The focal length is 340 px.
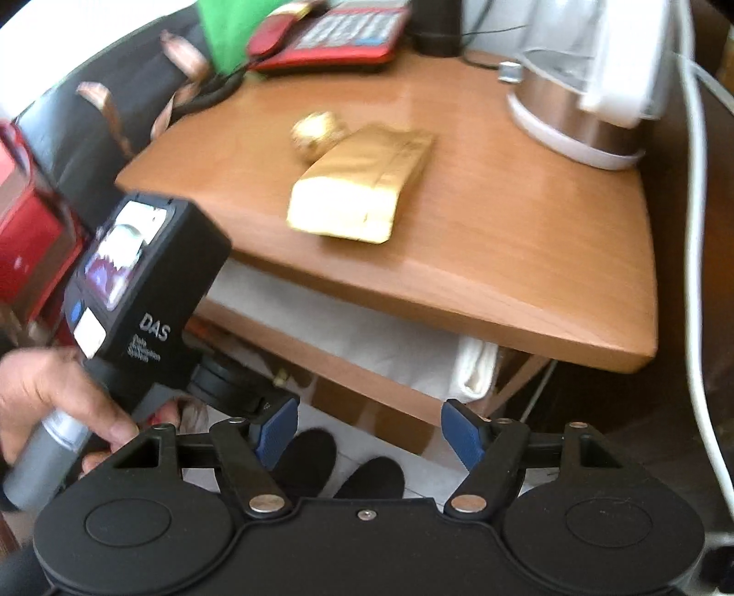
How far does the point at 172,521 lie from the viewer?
0.152 ft

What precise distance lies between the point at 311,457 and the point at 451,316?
47.0 cm

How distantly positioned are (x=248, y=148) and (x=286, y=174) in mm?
69

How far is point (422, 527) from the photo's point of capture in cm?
5.1

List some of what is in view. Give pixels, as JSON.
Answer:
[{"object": "gold packet", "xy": [362, 183]}, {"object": "steel kettle", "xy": [586, 101]}, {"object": "gold foil ball", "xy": [317, 130]}, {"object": "white cable", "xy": [694, 274]}, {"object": "drawer", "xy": [330, 366]}, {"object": "cloth", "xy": [390, 339]}]

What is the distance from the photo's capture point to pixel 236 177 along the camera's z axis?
0.27m

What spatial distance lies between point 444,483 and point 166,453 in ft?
1.95

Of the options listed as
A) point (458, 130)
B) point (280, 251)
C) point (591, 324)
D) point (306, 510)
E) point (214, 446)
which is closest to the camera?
point (306, 510)

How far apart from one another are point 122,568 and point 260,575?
23 millimetres

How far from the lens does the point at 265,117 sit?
31.2 centimetres

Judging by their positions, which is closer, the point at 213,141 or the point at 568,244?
the point at 568,244

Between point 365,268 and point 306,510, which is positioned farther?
point 365,268

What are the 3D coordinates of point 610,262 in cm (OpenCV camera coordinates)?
(17.3, -4.1, 19.8)

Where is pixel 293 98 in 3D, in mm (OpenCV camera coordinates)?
(-80, -249, 326)

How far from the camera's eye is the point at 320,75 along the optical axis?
0.35 m

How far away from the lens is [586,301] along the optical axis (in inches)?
7.40

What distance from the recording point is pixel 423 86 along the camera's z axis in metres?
0.32

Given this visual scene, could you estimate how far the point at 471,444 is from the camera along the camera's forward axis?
0.10 metres
